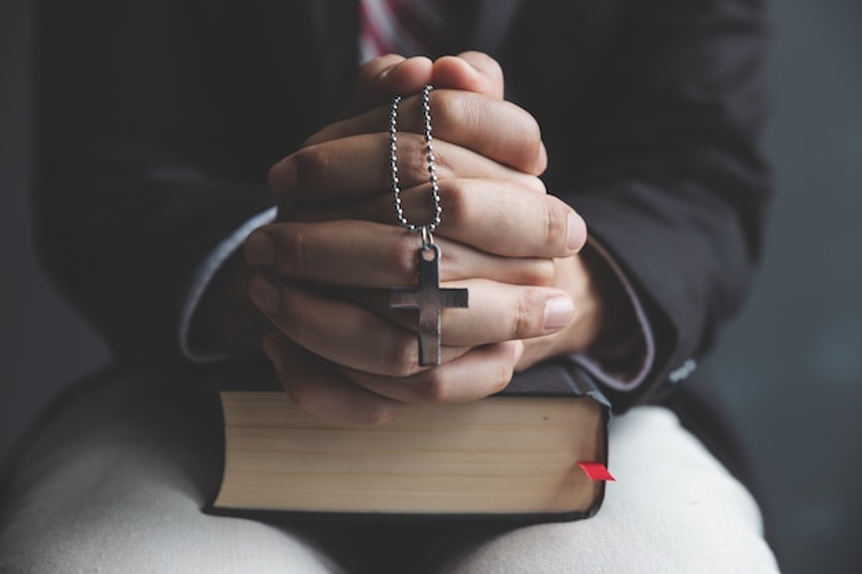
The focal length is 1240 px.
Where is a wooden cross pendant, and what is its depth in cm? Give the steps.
Pixel: (428, 303)
Opposite edges: (428, 244), (428, 365)
Span in the image = 365 - 244 = 121 px
True span ≈ 4.0 cm
Depth = focal length * true span / span in the image = 1240 * 4.0 / 121 = 41.0 cm
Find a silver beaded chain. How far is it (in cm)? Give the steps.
Pixel: (430, 161)
Opposite edges: (423, 88), (423, 244)
Span in the image = 244 - 88 = 156 px
True span ≈ 5.3 cm
Depth = focal length * true span / span in the image = 1240 * 5.3 / 156 = 42.1 cm
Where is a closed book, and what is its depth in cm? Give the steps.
Pixel: (426, 456)
Opposite edges: (225, 464), (605, 445)
Span in the image = sqrt((605 - 225)^2 + (464 - 445)^2) = 380 px
True span ≈ 13.9 cm
Depth = focal length * true span / span in the image = 1240 * 13.9 / 380 = 45.4 cm
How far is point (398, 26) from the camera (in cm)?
59.1
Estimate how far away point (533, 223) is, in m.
0.434
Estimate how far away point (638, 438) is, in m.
0.506
